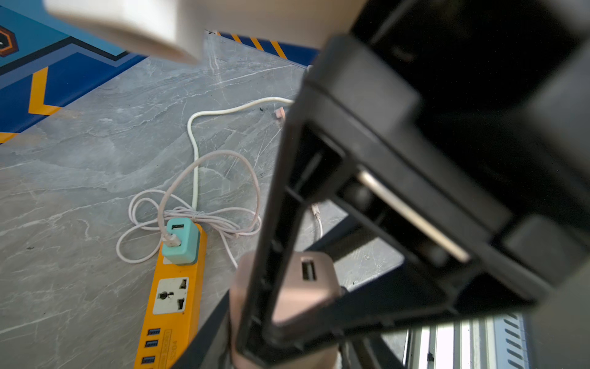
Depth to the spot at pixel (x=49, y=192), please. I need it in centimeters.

32.2 cm

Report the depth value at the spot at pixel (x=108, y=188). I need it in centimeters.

33.2 cm

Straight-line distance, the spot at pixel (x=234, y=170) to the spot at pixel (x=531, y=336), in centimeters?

46.6 cm

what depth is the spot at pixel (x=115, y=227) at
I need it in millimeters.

302 mm

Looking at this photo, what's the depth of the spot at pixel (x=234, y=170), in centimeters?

36.7 cm

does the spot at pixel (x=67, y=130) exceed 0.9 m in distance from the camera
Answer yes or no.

no

